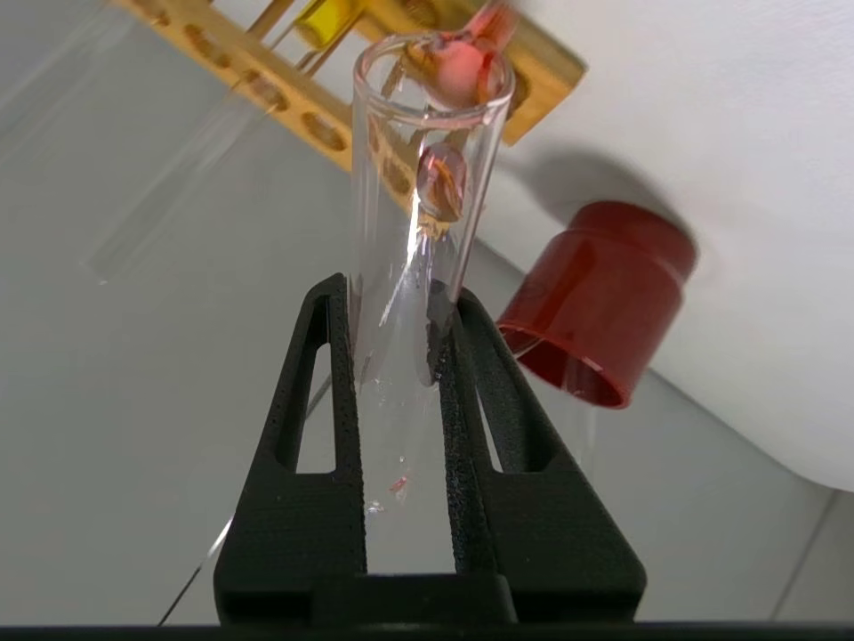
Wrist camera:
Operator: Give your best guess for how wide the dark red cup is. Answer in cm. Return JSON.
Robot: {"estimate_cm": 7.5}
Operator: How long would the dark red cup be if I held it up to a ruler, in cm? Return JSON.
Robot: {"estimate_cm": 11.3}
